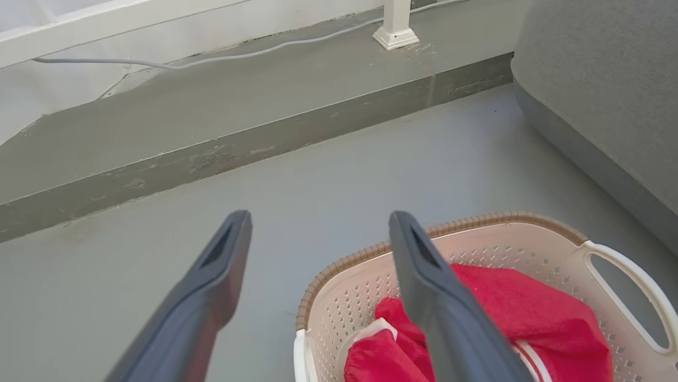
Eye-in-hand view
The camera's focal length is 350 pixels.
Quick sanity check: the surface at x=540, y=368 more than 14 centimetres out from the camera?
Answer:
Yes.
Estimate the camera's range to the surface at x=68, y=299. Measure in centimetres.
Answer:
Roughly 46.4 centimetres.
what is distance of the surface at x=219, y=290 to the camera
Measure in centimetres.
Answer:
Roughly 7.8 centimetres.
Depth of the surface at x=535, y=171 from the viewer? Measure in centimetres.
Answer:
Roughly 59.0 centimetres.
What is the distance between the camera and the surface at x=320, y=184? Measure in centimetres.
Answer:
Roughly 59.0 centimetres.
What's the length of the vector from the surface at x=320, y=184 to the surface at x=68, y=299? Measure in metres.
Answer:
Roughly 0.422 metres.
